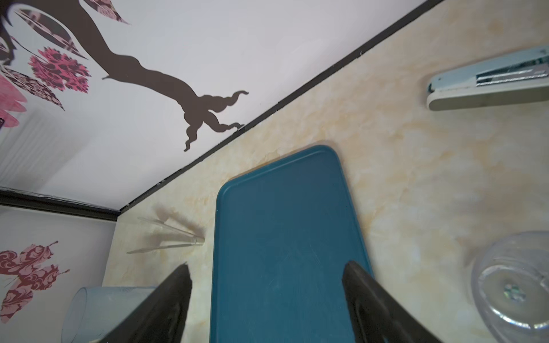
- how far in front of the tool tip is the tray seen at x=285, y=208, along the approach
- 210 mm
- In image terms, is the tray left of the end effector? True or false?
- False
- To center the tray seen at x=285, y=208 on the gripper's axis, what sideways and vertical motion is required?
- 29 mm to the right; 127 mm down
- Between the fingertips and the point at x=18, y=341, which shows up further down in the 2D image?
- The point at x=18, y=341
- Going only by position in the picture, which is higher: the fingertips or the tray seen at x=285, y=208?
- The tray seen at x=285, y=208
